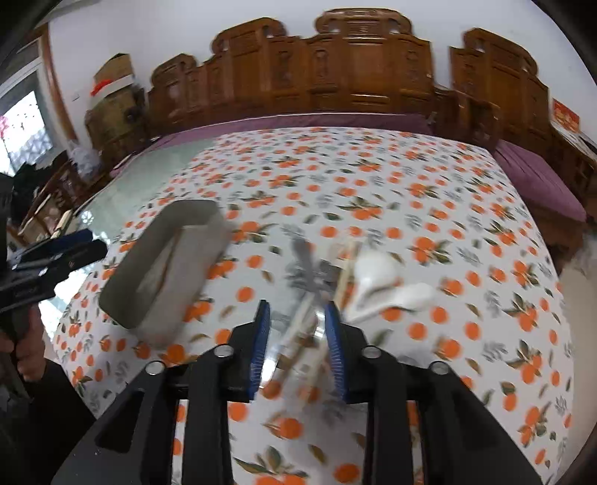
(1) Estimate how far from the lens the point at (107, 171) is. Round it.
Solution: 1.29 metres.
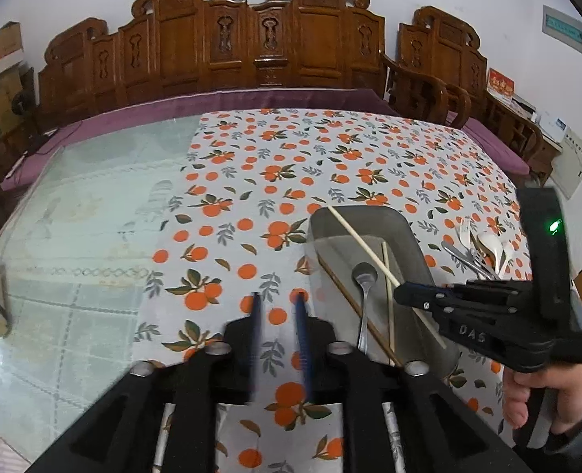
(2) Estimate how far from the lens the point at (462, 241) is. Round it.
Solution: 0.34 metres.
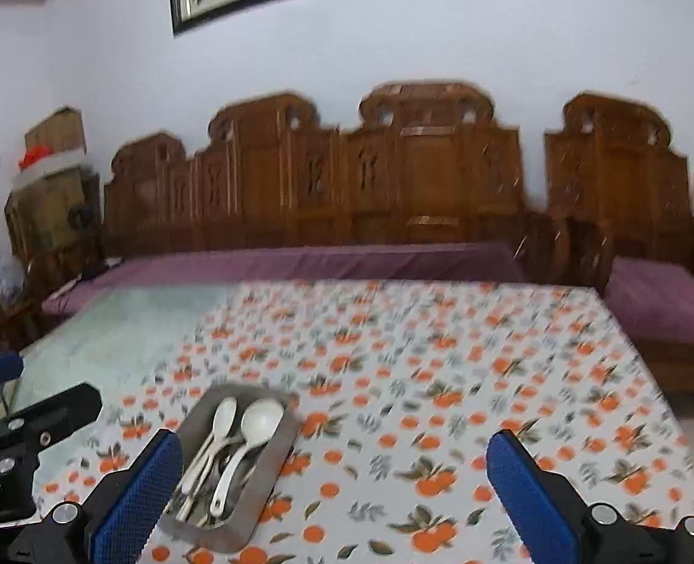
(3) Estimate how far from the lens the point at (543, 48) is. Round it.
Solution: 1.13 metres.
